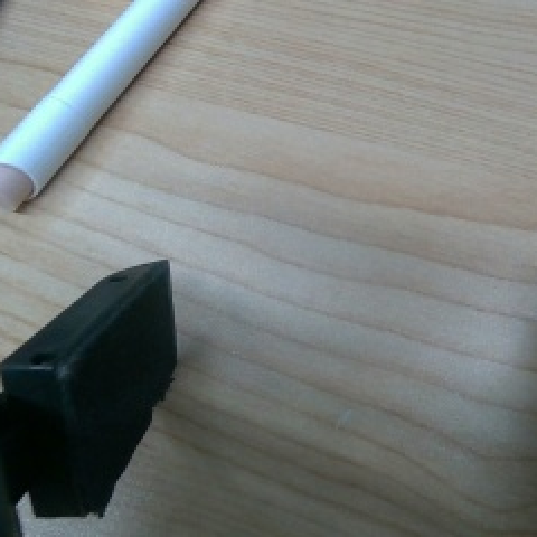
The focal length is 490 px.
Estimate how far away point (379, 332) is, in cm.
10.9
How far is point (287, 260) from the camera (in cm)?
11.5
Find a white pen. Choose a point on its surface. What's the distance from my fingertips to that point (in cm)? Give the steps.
Where the fingertips would meet: at (362, 296), depth ≈ 11.2 cm
White pen: at (81, 95), depth ≈ 12.4 cm
Ahead = object depth − fingertip depth = 12.4 − 11.2 = 1.2 cm
Right of the fingertips ≈ -7.1 cm
Down from the fingertips ≈ -5.1 cm
Distance = √(ahead² + right² + down²) = √(1.2² + (-7.1)² + (-5.1)²) = 8.8 cm
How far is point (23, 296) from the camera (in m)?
0.111
